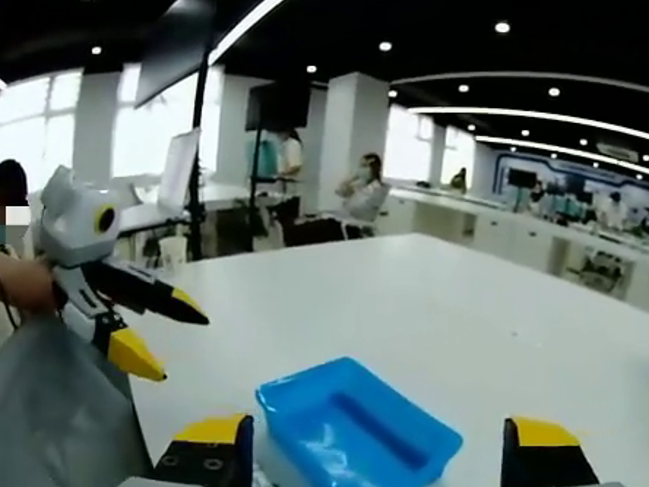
Question: how much further is the spot at pixel (348, 149) than the spot at pixel (408, 282) from the cam
Answer: 3.27 m

Question: is the spot at pixel (336, 98) further away than 9 m from cam
Answer: No

Question: is the spot at pixel (525, 294) behind the spot at pixel (541, 76) depth-wise
Answer: No

Question: Going by depth from the camera, is the spot at pixel (314, 126) the nearer one relative to the spot at pixel (556, 94)?
Answer: No

